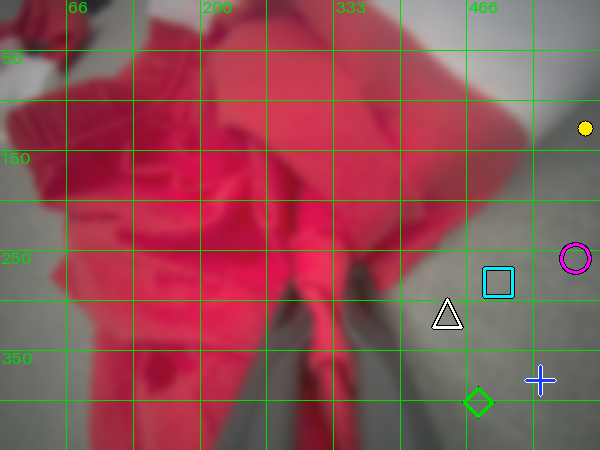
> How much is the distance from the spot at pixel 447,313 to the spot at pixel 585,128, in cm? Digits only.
5.9
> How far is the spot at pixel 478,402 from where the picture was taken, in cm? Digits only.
7.5
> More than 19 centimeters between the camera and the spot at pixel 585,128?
no
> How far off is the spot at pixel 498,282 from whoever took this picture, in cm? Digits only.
8.4
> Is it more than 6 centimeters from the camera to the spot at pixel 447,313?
yes
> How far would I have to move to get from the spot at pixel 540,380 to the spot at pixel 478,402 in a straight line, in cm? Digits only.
1.3
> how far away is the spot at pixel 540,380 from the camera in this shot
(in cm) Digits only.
7.0
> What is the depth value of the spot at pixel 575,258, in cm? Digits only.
7.8
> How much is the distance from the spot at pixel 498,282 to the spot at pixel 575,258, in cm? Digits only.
1.7
